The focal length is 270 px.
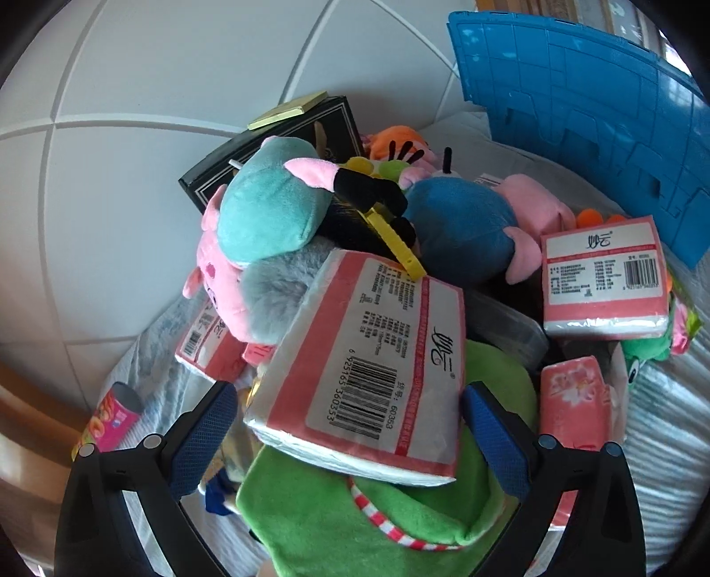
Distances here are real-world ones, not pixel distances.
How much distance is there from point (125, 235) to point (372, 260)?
0.47 metres

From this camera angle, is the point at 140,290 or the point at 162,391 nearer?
the point at 162,391

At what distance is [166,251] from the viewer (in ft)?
1.39

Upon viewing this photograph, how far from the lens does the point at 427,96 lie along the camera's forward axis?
0.56 meters

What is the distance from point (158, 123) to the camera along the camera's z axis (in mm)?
288

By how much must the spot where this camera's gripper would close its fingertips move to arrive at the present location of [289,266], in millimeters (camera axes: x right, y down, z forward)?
(-45, -62, 67)

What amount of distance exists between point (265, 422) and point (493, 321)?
184 millimetres

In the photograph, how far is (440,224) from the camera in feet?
0.66

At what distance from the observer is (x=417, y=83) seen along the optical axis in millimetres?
520

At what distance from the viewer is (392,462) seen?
0.09 m

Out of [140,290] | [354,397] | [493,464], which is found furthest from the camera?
[140,290]

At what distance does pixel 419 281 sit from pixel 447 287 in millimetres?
20

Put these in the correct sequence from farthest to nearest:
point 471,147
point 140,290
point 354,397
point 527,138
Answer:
point 471,147 → point 140,290 → point 527,138 → point 354,397

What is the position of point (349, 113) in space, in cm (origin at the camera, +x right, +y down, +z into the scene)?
(-0.1, -30.9, 36.8)

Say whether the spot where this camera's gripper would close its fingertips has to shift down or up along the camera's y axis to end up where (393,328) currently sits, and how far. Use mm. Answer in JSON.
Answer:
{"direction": "up", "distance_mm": 23}

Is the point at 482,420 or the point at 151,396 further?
the point at 151,396

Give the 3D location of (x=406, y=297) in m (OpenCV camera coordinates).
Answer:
(0.030, -0.003, 0.142)

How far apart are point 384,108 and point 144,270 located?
624 mm

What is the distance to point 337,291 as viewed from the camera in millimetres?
137

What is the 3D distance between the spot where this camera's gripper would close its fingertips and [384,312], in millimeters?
35

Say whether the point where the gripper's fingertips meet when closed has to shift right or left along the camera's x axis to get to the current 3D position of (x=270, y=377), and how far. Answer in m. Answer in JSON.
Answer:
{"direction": "left", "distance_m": 0.032}

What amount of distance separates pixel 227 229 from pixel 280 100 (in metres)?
0.38

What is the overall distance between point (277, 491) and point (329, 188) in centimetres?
18.5

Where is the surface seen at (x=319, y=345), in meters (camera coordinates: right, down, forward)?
(-0.013, 0.018, 0.116)

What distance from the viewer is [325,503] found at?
11.1 centimetres

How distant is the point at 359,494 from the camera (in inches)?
4.51

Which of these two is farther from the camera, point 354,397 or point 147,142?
point 147,142
